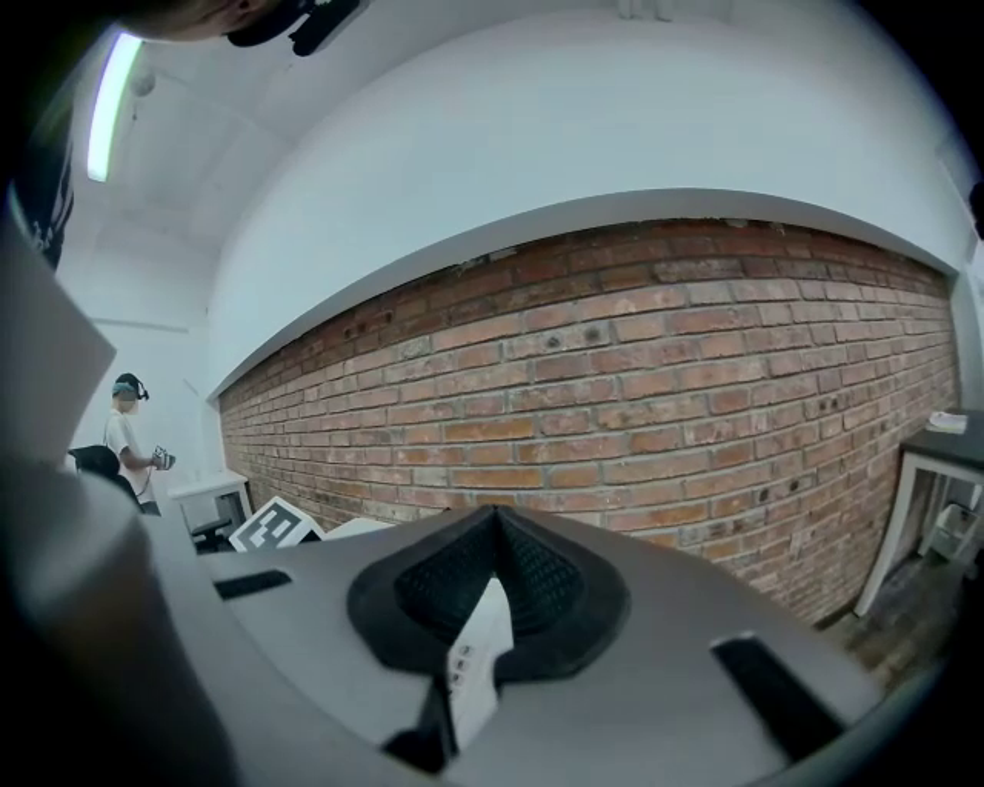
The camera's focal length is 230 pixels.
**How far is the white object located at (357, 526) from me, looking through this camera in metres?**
0.625

